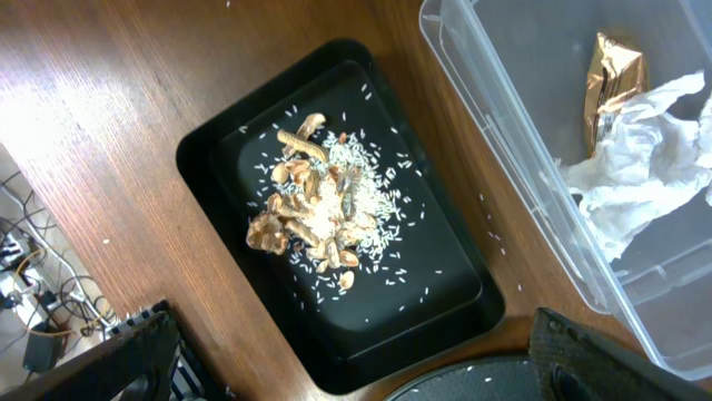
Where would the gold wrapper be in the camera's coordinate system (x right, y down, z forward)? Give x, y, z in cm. (19.6, -9.2, 27.0)
